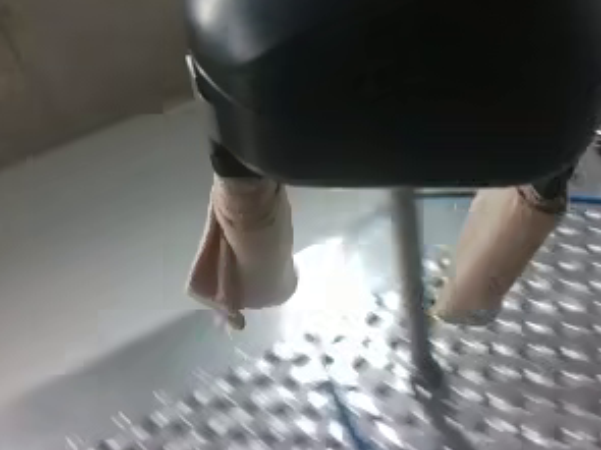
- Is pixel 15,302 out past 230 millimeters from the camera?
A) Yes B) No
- A
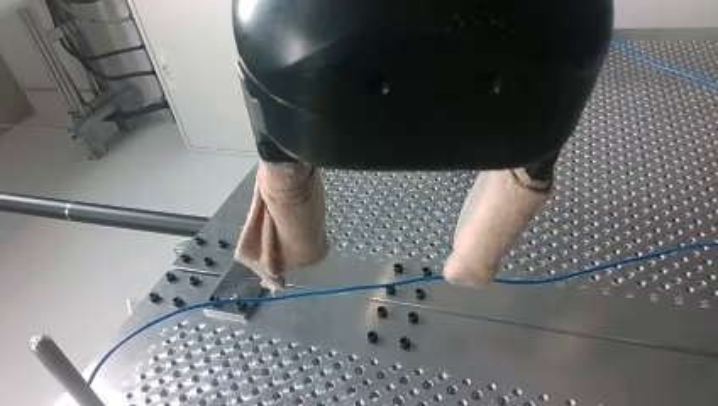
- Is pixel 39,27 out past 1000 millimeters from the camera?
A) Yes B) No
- A
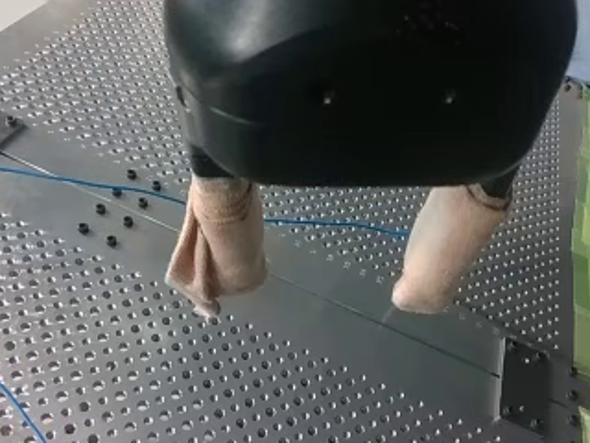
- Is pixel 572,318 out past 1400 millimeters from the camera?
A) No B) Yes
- A
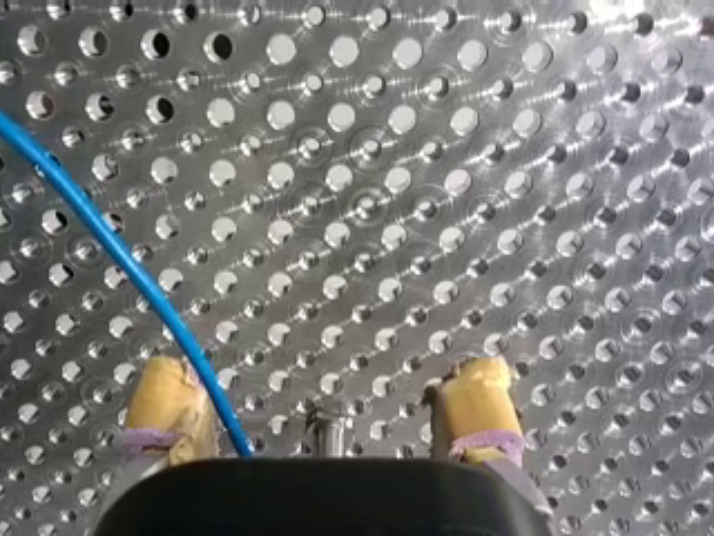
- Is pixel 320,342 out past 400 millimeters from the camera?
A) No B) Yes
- A
